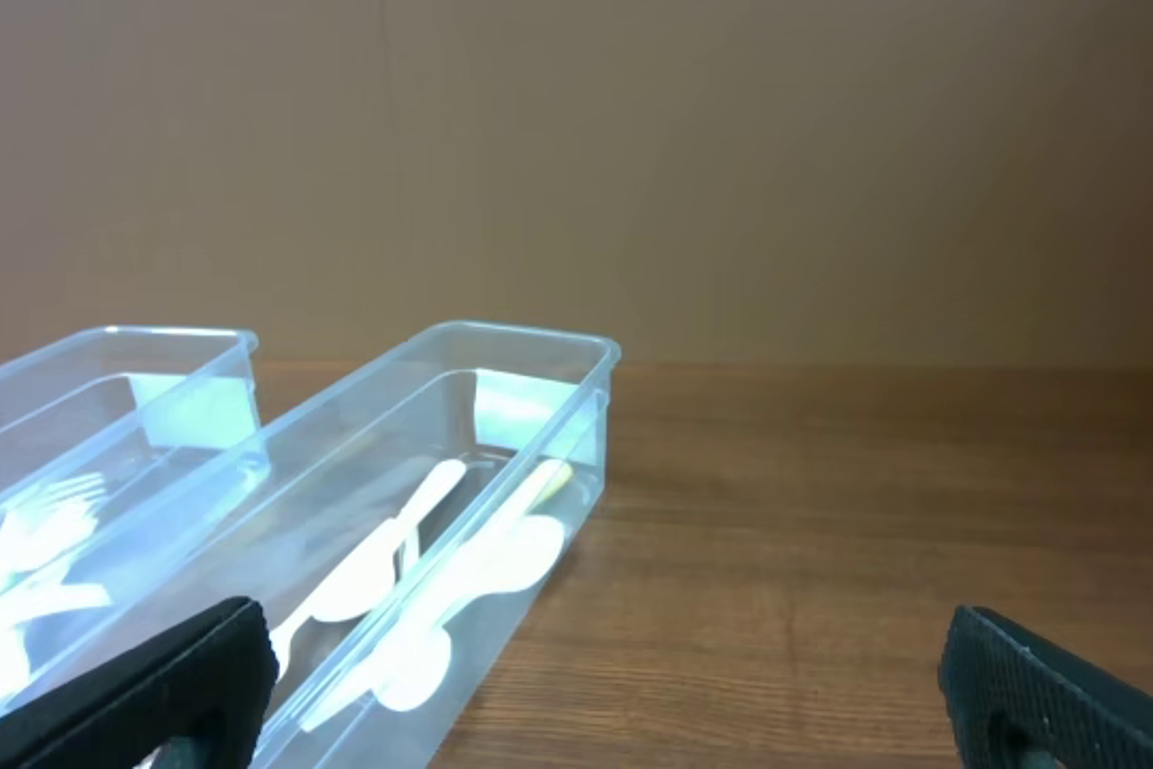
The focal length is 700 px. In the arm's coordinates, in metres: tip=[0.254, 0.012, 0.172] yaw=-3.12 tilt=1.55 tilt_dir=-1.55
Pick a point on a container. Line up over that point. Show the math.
Container: at (481, 396)
Going straight down, the gripper lands: below the image
Gap right in the image ≈ -0.088 m
Gap up in the image ≈ 0.345 m
Image right, in the arm's axes = (cos(yaw), sin(yaw)) = (cos(-3.12), sin(-3.12)) = (-1.000, -0.022)
Image up, in the arm's axes = (-sin(yaw), cos(yaw)) = (0.022, -1.000)
Move = gap right * image right + gap up * image up = -0.088 * (-1.000, -0.022) + 0.345 * (0.022, -1.000) = (0.096, -0.343) m
Target = tip + move = (0.254, 0.012) + (0.096, -0.343) = (0.350, -0.331) m
Length of the move = sqrt(0.096^2 + (-0.343)^2) = 0.356 m
Lined up before the move (within 0.02 m)? 0.356 >= 0.02, so no
